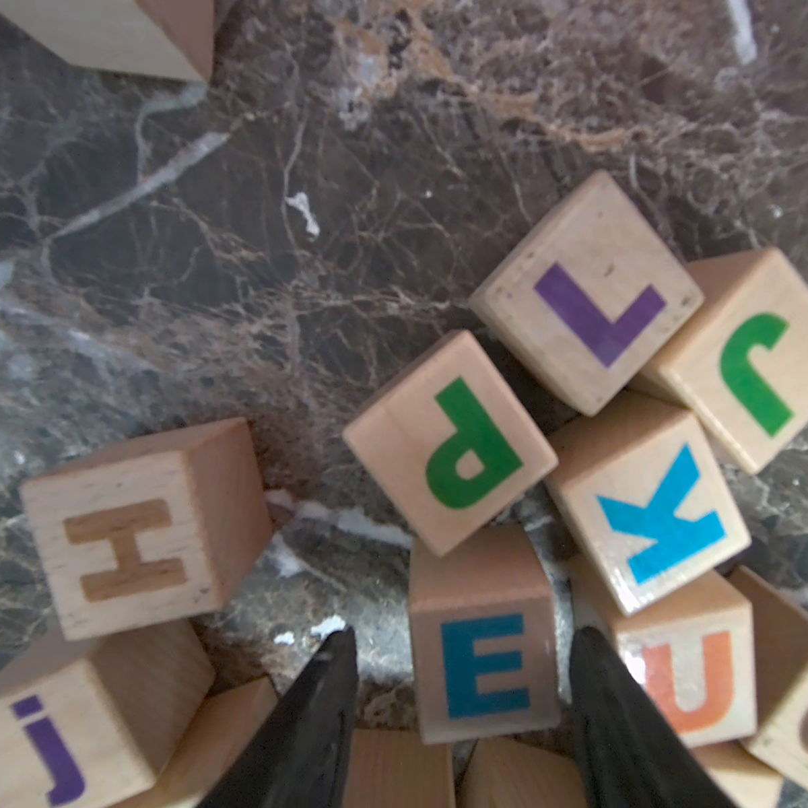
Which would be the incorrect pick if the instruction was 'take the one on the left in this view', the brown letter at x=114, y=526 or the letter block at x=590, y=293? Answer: the letter block
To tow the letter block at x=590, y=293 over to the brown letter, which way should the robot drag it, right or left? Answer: left
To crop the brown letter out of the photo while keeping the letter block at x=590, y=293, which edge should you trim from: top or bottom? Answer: bottom
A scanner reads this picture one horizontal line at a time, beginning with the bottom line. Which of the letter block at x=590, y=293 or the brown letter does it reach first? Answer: the brown letter
